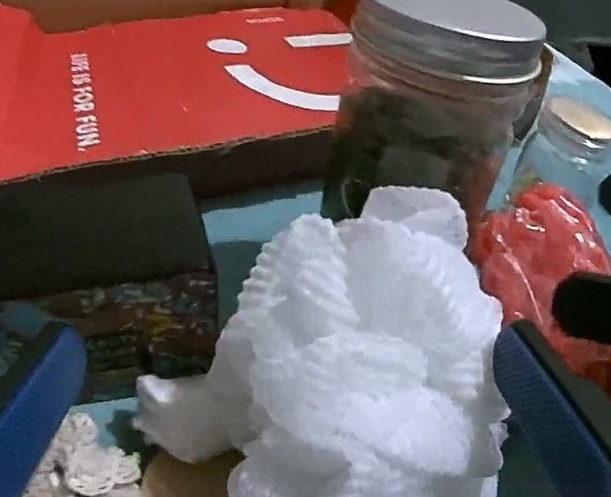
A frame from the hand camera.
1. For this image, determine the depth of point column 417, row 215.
Around 11.6 cm.
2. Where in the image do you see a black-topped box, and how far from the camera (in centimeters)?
column 94, row 238, 12.7 cm
